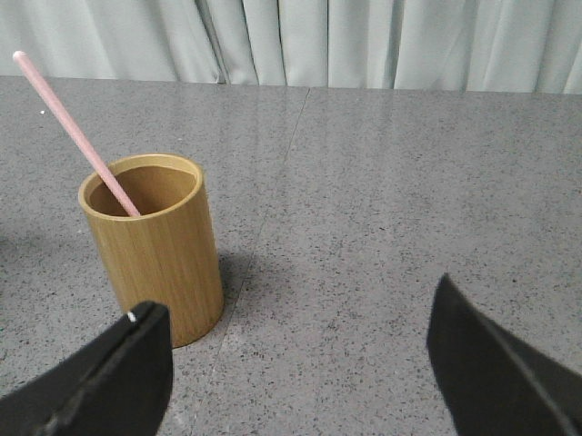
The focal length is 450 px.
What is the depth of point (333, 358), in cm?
34.1
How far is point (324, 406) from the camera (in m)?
0.311
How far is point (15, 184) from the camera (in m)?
0.550
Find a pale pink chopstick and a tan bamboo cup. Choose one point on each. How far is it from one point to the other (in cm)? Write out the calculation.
Pale pink chopstick: at (19, 56), depth ≈ 28.0 cm
Tan bamboo cup: at (158, 254), depth ≈ 29.8 cm
Gap across the image ≈ 14.9 cm
Depth gap = 29.8 − 28.0 = 1.8 cm
Total distance = √(gap across the image² + depth gap²) = √(14.9² + 1.8²) = 15.0 cm
